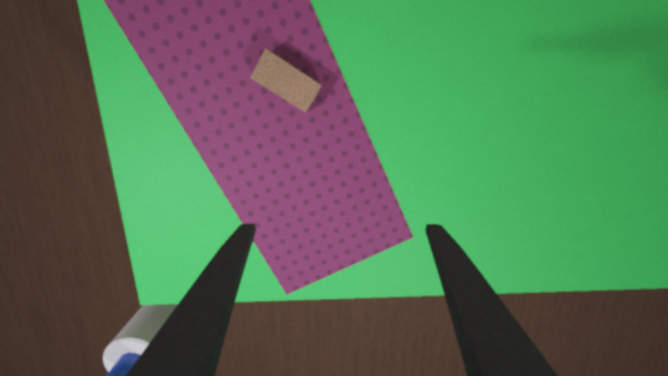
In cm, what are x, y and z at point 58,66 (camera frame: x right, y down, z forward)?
(-111.2, -48.7, 115.5)

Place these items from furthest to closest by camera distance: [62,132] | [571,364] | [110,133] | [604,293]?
[571,364], [604,293], [62,132], [110,133]

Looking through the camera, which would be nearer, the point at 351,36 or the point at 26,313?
the point at 351,36

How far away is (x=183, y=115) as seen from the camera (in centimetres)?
37.9

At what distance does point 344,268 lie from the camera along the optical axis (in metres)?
0.459

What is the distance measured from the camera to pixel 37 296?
1.425 m

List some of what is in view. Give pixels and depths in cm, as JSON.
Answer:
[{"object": "box", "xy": [286, 80], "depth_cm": 34.6}]

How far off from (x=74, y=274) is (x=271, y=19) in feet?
5.607

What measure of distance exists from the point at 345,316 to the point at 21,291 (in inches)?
63.83

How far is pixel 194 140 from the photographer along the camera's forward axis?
389 millimetres

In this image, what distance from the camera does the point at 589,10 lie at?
376 mm

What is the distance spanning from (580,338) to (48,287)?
2.900 meters

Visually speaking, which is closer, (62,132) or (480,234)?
(480,234)

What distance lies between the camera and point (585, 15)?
1.240 ft

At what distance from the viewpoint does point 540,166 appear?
1.417 feet

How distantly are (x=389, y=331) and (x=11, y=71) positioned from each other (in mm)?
2097

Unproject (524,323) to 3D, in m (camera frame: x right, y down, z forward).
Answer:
(1.082, 0.772, 1.658)

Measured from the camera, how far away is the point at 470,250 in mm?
464
